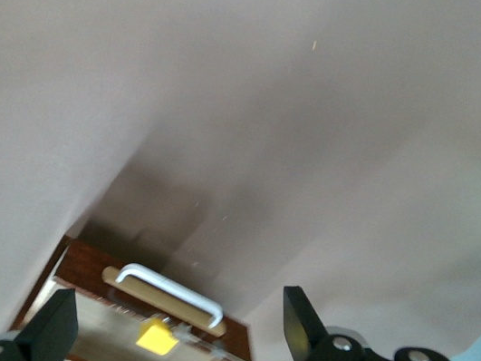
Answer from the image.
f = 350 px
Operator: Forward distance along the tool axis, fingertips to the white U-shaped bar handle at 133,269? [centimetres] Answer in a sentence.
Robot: Looking down the gripper's axis, the fingertips are behind the white U-shaped bar handle at 133,269 by 30.8 cm.
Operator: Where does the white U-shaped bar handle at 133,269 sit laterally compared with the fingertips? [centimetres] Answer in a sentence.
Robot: Relative to the jaws, the side-to-side position of the white U-shaped bar handle at 133,269 is 8.2 cm left.
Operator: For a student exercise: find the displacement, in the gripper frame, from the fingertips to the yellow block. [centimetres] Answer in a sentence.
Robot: Using the gripper's own axes, the move from the fingertips to the yellow block is 5.5 cm left, 23.3 cm down and 32.4 cm forward.
